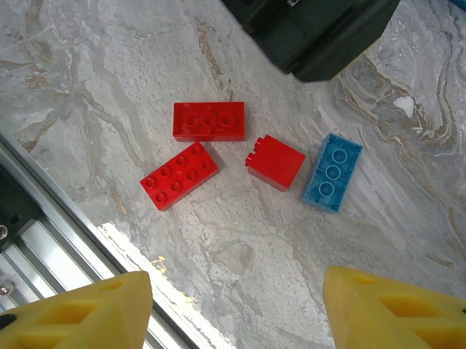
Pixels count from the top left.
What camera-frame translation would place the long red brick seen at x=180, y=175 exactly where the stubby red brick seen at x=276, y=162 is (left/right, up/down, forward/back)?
82 mm right / 11 mm up / 12 mm back
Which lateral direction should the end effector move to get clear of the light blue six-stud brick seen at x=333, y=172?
Left
